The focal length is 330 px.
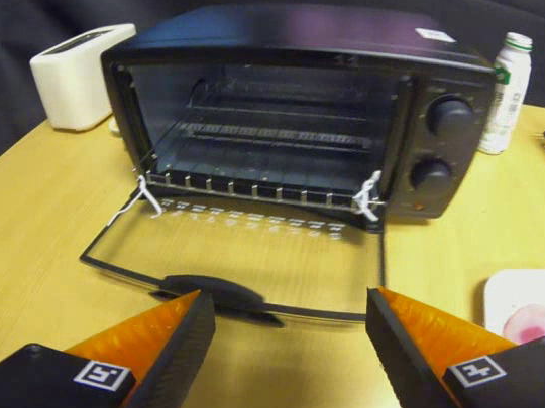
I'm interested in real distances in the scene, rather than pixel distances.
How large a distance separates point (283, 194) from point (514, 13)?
76.3cm

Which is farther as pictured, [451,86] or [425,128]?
[425,128]

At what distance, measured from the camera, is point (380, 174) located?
0.281 m

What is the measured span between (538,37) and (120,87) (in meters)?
0.913

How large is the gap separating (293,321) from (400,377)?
167 millimetres

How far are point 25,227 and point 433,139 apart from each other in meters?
0.463

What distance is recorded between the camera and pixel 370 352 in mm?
231

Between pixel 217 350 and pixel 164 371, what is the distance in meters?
0.168

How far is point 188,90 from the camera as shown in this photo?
36.2 centimetres

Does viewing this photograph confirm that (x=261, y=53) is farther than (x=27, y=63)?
No

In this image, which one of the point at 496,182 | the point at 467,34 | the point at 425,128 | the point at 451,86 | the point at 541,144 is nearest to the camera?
the point at 451,86

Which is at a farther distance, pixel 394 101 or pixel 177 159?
pixel 177 159

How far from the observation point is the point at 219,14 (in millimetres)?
308

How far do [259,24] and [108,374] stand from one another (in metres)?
0.311

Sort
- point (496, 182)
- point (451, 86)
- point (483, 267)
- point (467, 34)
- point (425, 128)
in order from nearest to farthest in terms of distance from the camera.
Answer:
point (451, 86)
point (425, 128)
point (483, 267)
point (496, 182)
point (467, 34)

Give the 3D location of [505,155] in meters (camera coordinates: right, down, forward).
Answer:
(0.341, -0.070, 0.395)

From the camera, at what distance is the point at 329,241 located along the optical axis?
1.027ft

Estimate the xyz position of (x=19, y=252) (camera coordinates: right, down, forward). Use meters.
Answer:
(-0.299, 0.079, 0.304)

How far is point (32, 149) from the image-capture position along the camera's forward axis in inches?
18.21

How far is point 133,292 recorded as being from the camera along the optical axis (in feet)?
0.912

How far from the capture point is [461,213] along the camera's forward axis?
327mm

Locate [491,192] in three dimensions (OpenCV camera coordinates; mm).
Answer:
(267, -7, 344)

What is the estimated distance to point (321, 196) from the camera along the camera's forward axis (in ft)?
0.975
